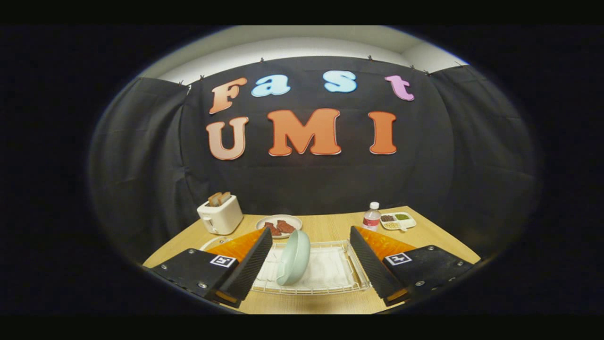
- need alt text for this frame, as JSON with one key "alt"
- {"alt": "Fisheye view of a gripper over a wooden table with kitchen items, in front of a black curtain with colorful letters reading Fast UMI"}
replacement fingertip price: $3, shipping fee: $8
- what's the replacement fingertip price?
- The replacement fingertip price is $3.
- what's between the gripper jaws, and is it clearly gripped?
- A pale green rounded object is between the jaws, but I can't tell if it's actually being gripped.
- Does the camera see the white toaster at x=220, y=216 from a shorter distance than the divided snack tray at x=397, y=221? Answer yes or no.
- Yes.
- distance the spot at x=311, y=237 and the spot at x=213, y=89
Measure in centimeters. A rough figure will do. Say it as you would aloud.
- Ninety-four centimetres.
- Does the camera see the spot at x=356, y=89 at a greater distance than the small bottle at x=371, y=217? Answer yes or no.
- Yes.
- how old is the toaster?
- Can't tell from a photo.
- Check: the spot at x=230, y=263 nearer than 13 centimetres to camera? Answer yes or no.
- Yes.
